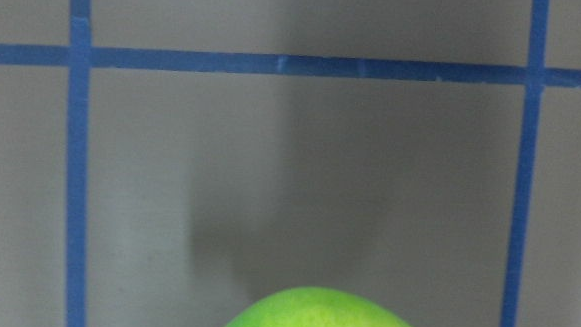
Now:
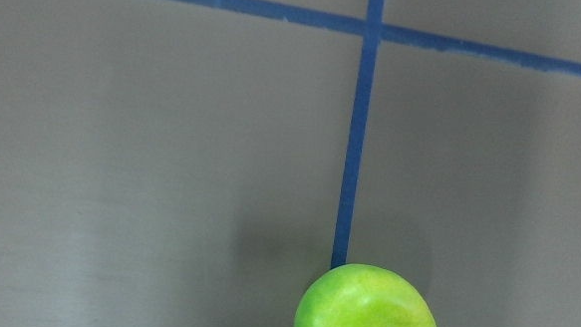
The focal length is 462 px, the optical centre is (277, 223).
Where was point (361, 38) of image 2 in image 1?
[522, 87]
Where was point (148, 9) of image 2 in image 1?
[289, 89]
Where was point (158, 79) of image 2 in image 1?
[306, 165]
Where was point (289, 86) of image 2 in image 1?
[448, 152]
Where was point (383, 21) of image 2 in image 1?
[546, 65]
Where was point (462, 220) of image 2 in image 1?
out of view
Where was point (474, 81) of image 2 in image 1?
out of view
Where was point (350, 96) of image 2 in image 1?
[514, 154]
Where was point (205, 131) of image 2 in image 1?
[362, 215]
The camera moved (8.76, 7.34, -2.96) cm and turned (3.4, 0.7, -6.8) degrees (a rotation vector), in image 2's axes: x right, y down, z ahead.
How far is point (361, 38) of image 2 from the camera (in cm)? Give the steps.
Match in image 1: (522, 87)
Lens distortion: small
With the camera's turn undone = (522, 87) rotated by (-3.4, -0.7, 6.8) degrees = (524, 146)
Shift in x = 524 - 361 = 163 px
Pixels from centre = 524 - 277 = 247 px
Depth = (focal length · move right - pixels from centre · move ahead) / shift = (462 · 8.76 - 247 · (-2.96)) / 163 = (4047.12 - (-731.12)) / 163 = 4778.24 / 163 = 29.3 cm
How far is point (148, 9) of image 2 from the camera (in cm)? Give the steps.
Match in image 1: (289, 89)
Lens distortion: small
With the camera's turn undone = (289, 89) rotated by (-3.4, -0.7, 6.8) degrees = (297, 120)
Shift in x = 297 - 148 = 149 px
Pixels from centre = 297 - 277 = 20 px
Depth = (focal length · move right - pixels from centre · move ahead) / shift = (462 · 8.76 - 20 · (-2.96)) / 149 = (4047.12 - (-59.2)) / 149 = 4106.32 / 149 = 27.6 cm
